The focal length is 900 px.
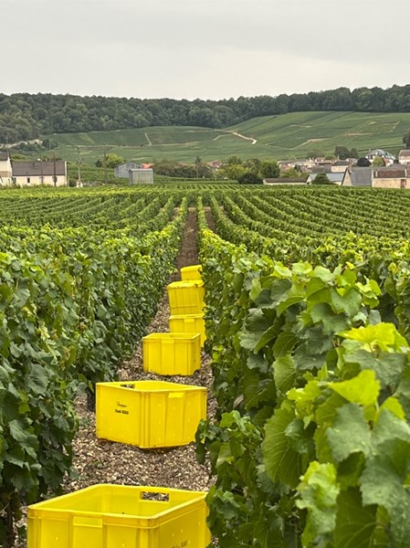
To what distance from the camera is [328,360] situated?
3.41 meters

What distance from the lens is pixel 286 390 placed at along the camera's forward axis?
4.22 m

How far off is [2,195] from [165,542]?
75145 mm

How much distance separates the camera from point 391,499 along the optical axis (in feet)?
6.26

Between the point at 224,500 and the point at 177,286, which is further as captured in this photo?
the point at 177,286

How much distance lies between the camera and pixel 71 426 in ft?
25.2

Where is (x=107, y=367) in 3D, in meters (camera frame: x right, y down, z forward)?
(-1.18, 1.13, 10.84)

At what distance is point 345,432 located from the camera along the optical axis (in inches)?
79.5

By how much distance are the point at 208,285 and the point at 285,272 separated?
10542mm

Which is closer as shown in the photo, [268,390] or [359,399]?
[359,399]

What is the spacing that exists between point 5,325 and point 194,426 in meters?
3.18

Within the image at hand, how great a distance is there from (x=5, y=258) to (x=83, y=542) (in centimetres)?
280

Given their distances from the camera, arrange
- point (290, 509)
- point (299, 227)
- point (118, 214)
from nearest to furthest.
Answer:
point (290, 509), point (299, 227), point (118, 214)

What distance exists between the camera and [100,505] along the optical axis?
611 centimetres

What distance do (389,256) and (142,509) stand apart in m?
4.46

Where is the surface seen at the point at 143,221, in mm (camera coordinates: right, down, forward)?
(-3277, -2812, 48219)

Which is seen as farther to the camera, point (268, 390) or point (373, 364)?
point (268, 390)

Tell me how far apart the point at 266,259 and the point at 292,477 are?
4.01 metres

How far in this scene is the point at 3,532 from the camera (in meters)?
6.12

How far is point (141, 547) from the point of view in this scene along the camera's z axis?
534cm

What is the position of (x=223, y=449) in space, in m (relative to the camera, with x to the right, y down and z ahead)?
(0.11, 1.06, 5.45)

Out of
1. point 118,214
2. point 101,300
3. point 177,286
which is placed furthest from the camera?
point 118,214

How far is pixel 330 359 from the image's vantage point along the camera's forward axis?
11.2 feet
